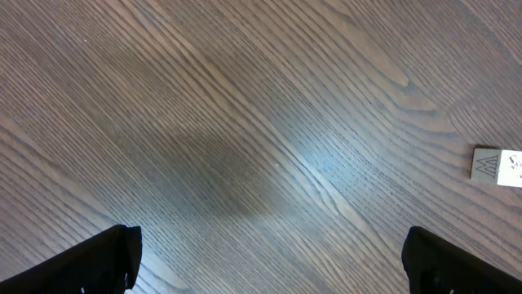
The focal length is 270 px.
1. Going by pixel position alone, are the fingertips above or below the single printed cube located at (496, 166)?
below
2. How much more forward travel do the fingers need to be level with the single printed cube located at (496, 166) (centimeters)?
12.9
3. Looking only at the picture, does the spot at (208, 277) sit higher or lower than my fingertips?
lower
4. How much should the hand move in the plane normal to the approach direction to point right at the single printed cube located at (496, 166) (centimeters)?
right: 20.6 and down: 4.3
